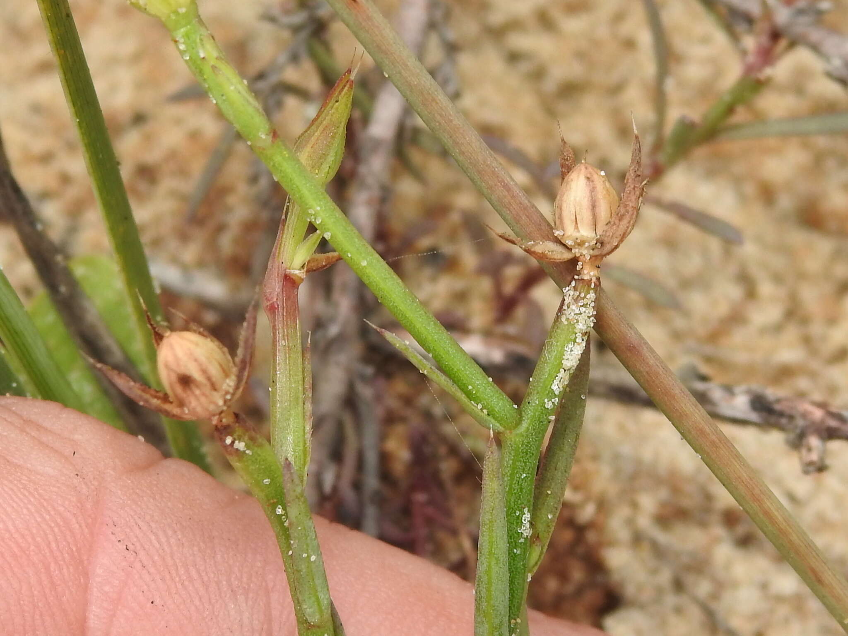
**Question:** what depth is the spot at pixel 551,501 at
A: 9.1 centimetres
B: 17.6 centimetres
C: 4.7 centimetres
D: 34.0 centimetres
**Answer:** C

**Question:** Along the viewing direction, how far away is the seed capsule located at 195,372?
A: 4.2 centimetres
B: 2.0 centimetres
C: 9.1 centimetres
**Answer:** A

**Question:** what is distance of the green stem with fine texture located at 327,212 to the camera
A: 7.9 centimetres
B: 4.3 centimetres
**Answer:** B

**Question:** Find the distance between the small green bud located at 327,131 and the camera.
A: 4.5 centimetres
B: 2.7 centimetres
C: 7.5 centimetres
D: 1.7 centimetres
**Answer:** A

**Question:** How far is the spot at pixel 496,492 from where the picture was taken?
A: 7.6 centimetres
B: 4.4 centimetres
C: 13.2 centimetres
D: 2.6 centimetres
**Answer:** B

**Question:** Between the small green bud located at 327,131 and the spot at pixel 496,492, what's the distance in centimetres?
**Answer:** 1.5 centimetres.

